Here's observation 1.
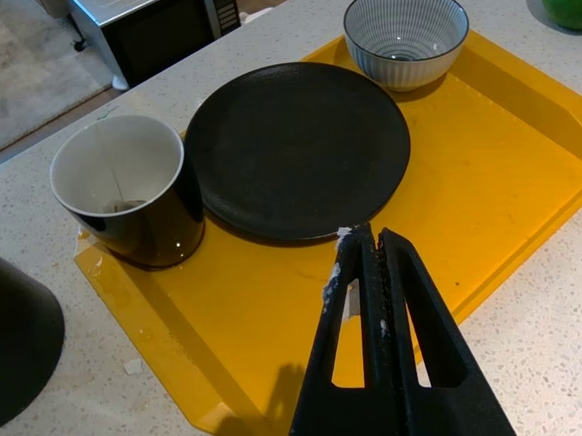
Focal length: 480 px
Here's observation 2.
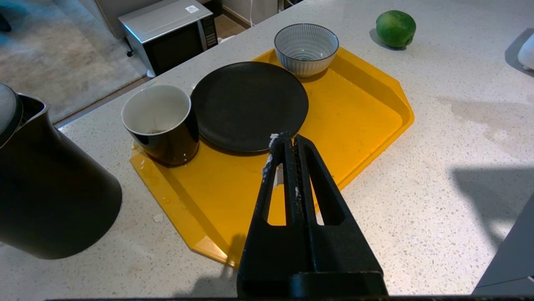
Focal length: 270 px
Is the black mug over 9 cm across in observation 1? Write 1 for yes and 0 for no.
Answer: 1
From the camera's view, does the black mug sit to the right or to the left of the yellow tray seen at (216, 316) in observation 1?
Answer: left
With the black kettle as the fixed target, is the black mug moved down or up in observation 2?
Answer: down
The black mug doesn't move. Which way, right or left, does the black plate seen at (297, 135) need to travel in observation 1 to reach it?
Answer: left
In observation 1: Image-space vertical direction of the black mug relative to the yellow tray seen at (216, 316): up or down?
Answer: up
